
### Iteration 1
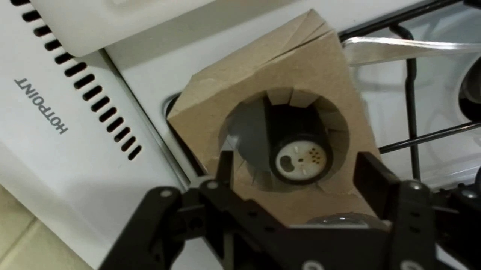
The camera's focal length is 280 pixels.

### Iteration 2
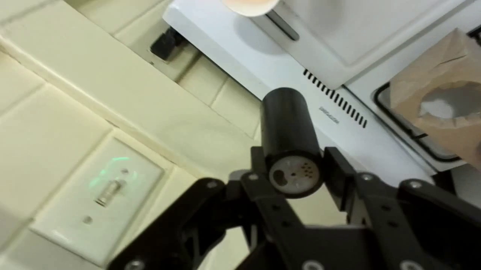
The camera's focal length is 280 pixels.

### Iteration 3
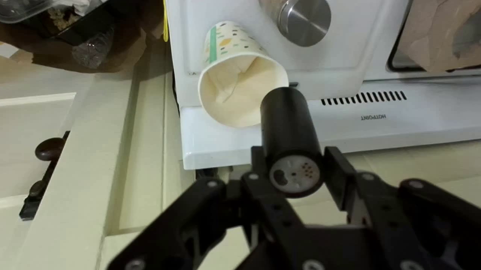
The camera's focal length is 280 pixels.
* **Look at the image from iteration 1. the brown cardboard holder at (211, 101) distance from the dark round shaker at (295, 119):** 5cm
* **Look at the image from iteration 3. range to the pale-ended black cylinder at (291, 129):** 17cm
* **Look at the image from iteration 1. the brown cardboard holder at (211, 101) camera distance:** 16cm
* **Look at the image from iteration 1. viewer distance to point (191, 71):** 25cm
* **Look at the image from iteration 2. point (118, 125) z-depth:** 35cm
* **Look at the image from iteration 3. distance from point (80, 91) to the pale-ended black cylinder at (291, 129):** 83cm
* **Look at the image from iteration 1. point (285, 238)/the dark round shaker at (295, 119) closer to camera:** Point (285, 238)
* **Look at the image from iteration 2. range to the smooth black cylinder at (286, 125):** 17cm
